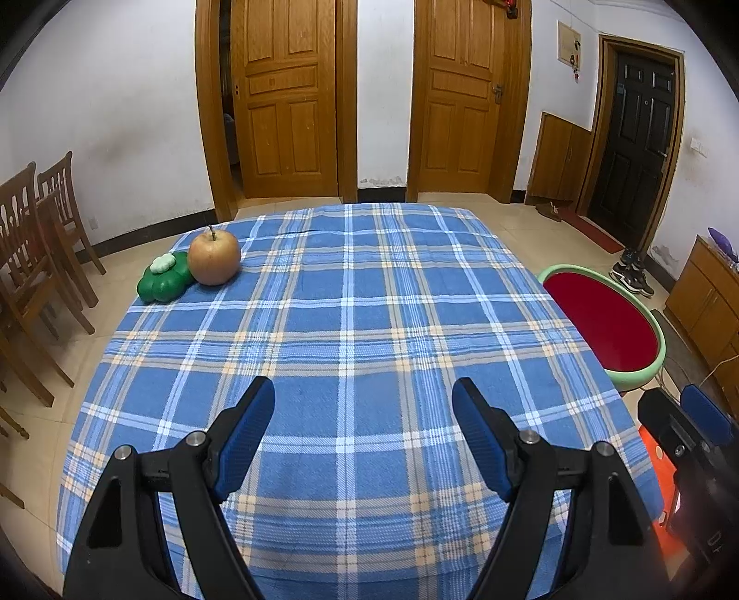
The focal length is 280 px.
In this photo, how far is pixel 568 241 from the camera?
1672mm

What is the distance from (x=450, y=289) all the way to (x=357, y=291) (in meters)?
0.106

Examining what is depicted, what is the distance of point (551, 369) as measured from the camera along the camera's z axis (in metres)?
0.226

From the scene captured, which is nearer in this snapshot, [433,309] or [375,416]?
[375,416]

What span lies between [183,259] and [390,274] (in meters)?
0.273

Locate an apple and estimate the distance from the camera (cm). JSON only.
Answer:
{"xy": [214, 258], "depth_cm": 28.5}

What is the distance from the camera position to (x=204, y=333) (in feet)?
0.840

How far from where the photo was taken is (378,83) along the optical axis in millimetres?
1355

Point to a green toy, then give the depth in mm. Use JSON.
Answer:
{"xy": [165, 277], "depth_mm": 289}

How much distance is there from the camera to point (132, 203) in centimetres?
141.1

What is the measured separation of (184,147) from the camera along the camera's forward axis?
1315 mm

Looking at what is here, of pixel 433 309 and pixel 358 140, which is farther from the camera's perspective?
pixel 358 140

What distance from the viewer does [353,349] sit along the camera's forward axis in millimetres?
248

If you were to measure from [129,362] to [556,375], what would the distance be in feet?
1.413

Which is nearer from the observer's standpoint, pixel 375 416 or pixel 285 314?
pixel 375 416

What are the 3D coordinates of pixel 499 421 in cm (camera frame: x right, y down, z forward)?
(4.3, 3.8, 8.0)

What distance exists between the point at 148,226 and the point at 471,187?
103.05 inches

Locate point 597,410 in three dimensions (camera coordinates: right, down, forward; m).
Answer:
(0.215, 0.097, 0.185)

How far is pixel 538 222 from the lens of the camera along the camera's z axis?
186.3cm
